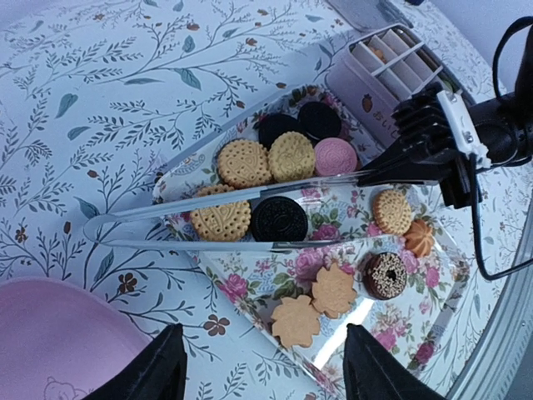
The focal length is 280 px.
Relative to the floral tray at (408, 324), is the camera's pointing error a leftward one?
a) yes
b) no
a
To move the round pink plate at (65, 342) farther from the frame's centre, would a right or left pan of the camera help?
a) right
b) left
a
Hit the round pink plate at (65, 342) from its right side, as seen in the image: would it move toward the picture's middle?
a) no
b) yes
a
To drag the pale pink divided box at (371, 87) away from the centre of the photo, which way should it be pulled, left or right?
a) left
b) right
b
